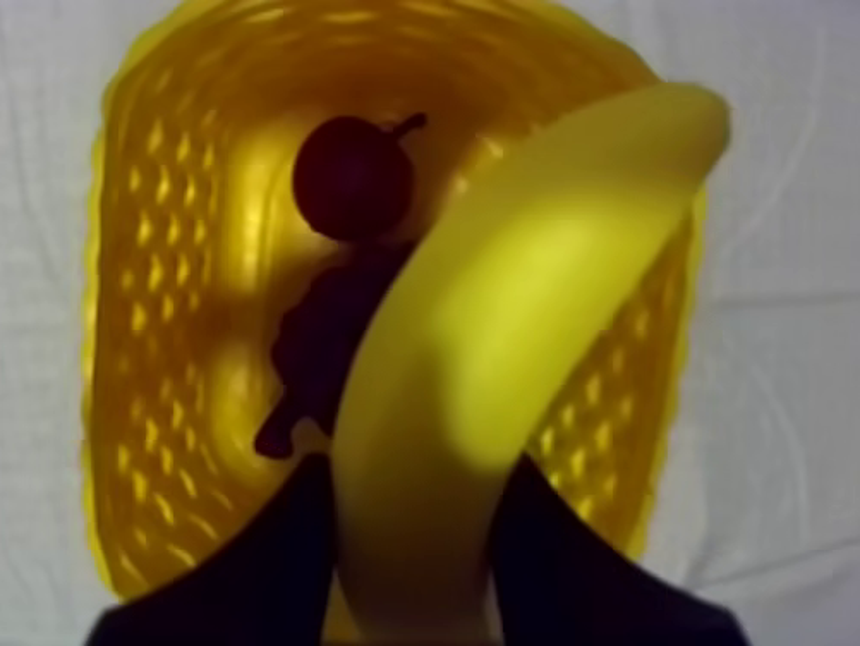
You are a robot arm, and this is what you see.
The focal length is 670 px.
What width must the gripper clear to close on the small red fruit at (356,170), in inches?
2 inches
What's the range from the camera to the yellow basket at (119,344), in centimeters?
17 centimeters
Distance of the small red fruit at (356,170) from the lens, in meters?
0.25 meters
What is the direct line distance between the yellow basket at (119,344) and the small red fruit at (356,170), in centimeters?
11 centimeters
